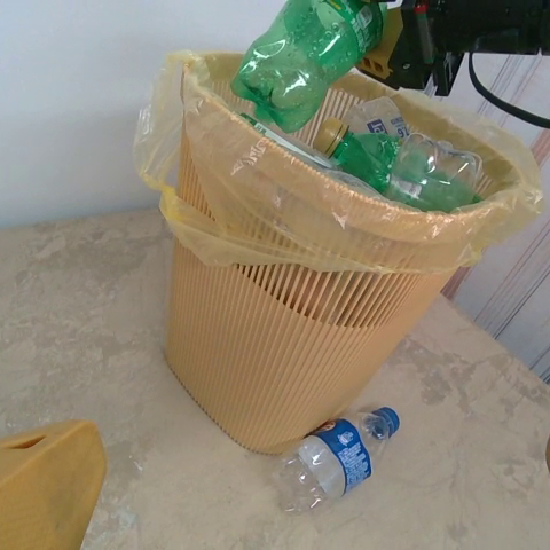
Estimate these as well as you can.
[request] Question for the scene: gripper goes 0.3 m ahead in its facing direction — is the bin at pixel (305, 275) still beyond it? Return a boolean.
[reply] False
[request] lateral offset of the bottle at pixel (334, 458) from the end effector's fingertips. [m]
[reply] 0.013 m to the right
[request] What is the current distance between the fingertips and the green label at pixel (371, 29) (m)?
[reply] 0.287 m
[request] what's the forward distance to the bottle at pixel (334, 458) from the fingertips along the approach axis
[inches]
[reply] 8.6 in
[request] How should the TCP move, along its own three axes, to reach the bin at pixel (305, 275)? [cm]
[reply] 1.0 cm to the left, then 5.9 cm down, then 19.3 cm forward
